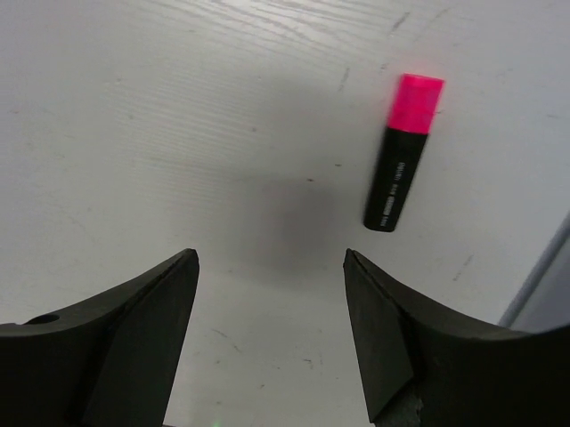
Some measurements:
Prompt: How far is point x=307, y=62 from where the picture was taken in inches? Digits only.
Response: 8.4

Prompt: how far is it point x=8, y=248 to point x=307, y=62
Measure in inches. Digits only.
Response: 10.6

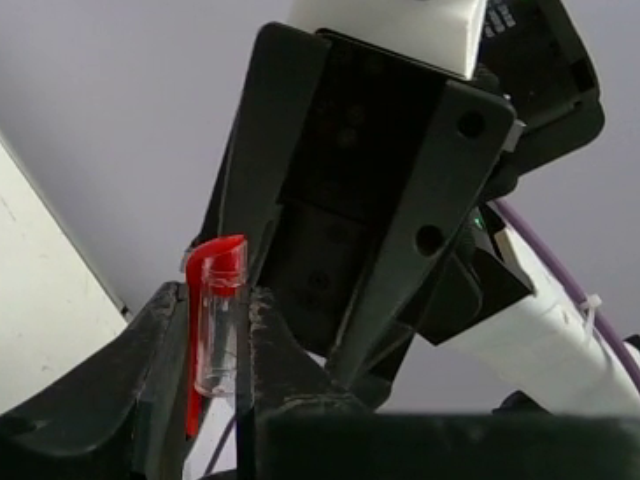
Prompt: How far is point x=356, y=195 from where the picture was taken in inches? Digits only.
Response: 8.3

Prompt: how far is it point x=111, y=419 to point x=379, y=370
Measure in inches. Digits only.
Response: 6.2

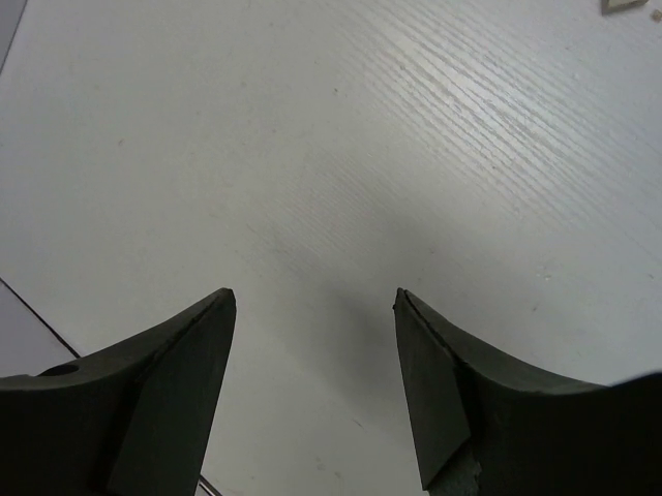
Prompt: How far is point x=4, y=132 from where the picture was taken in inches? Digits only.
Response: 14.6

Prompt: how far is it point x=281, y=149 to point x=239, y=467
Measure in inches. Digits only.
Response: 11.0

